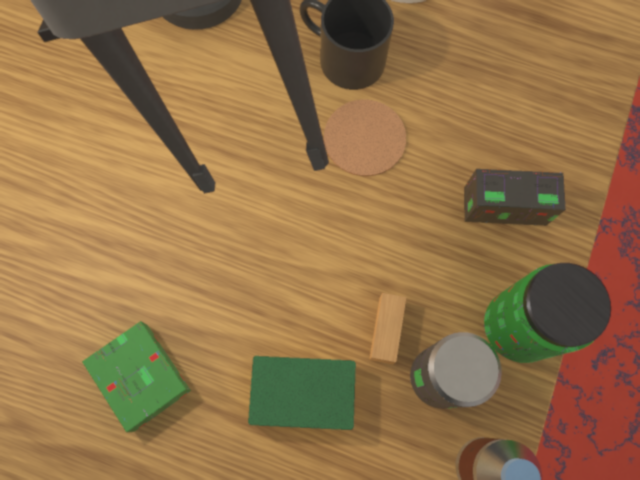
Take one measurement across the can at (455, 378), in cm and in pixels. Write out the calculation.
Physical size ≈ 6.5 cm
Edge pixels: (452, 334), (458, 407)
Size in the image = √((458 − 452)² + (407 − 334)²) = 73 px
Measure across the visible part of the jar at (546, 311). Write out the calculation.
Physical size ≈ 8.1 cm
Edge pixels: (535, 269), (558, 355)
Size in the image = √((558 − 535)² + (355 − 269)²) = 89 px
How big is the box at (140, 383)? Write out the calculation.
Physical size ≈ 9.0 cm
Edge pixels: (112, 341), (159, 412)
Size in the image = √((159 − 112)² + (412 − 341)²) = 85 px
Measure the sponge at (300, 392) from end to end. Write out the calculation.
Physical size ≈ 10.5 cm
Edge pixels: (250, 390), (354, 395)
Size in the image = √((354 − 250)² + (395 − 390)²) = 104 px
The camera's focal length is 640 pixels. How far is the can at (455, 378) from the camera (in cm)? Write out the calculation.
Depth = focal length × physical size / size in the image = 640 × 6.5 / 73 = 57.0 cm
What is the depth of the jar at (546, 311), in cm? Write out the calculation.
Depth = focal length × physical size / size in the image = 640 × 8.1 / 89 = 58.2 cm
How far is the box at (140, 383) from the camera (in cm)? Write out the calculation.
Depth = focal length × physical size / size in the image = 640 × 9.0 / 85 = 67.8 cm
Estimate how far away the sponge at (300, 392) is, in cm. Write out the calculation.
Depth = focal length × physical size / size in the image = 640 × 10.5 / 104 = 64.6 cm
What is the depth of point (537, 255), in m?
0.730
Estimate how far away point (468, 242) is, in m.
0.734
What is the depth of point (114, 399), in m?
0.653
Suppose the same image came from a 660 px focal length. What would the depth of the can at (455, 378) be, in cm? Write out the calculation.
Depth = focal length × physical size / size in the image = 660 × 6.5 / 73 = 58.8 cm
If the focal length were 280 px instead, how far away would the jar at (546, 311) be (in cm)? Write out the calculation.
Depth = focal length × physical size / size in the image = 280 × 8.1 / 89 = 25.5 cm
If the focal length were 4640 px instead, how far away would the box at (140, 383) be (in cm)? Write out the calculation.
Depth = focal length × physical size / size in the image = 4640 × 9.0 / 85 = 491.3 cm
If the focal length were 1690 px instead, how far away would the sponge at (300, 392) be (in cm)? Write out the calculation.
Depth = focal length × physical size / size in the image = 1690 × 10.5 / 104 = 170.6 cm
